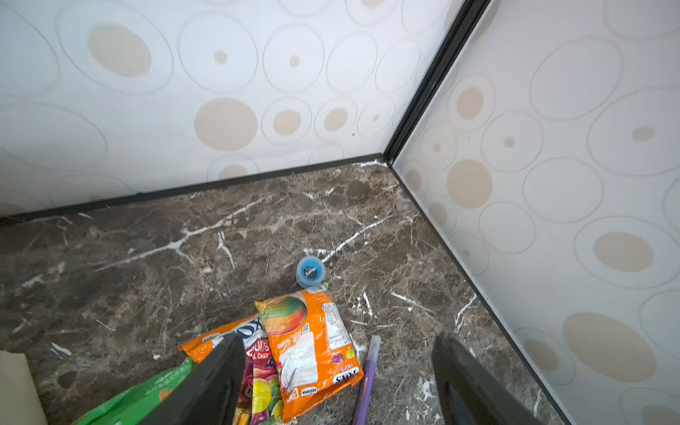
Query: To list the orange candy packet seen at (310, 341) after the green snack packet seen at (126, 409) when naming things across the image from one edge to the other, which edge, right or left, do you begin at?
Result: Left.
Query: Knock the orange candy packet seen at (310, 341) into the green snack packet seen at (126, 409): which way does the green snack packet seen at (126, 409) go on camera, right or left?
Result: Left.
